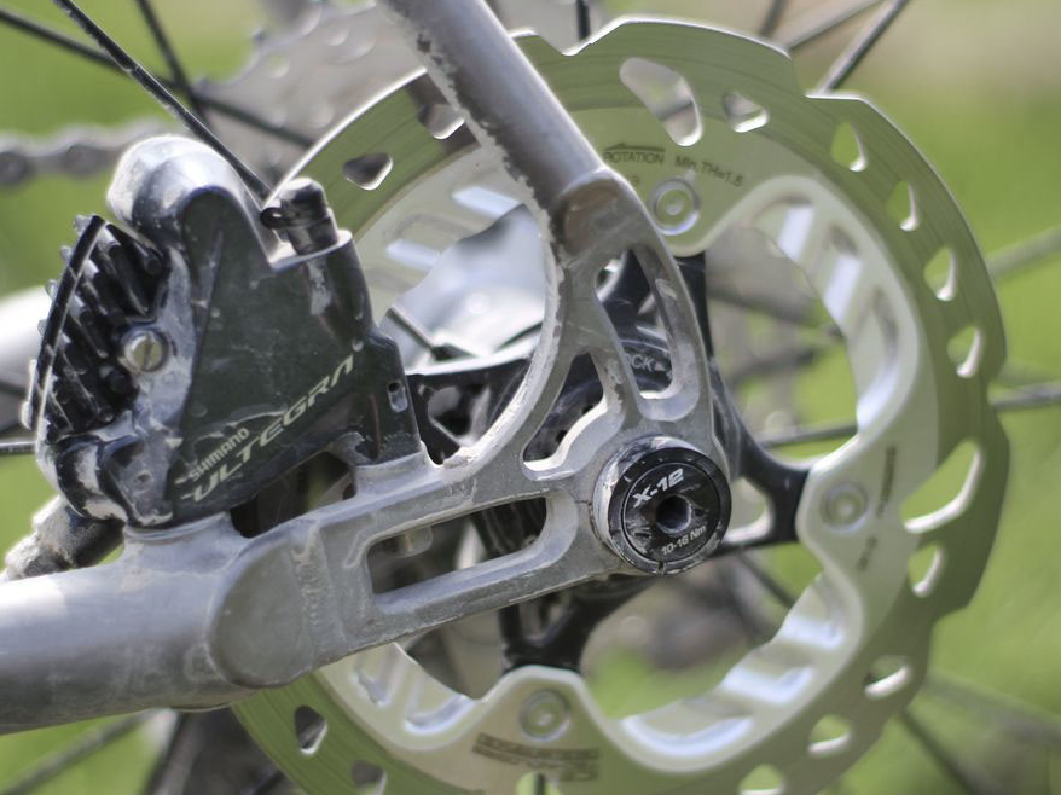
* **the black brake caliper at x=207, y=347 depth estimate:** 35.0 centimetres
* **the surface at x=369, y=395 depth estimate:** 36.0 centimetres
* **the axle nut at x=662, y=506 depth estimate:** 36.8 centimetres
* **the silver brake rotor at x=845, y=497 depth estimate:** 41.0 centimetres
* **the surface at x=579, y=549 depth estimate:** 36.7 centimetres
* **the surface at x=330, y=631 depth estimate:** 35.4 centimetres
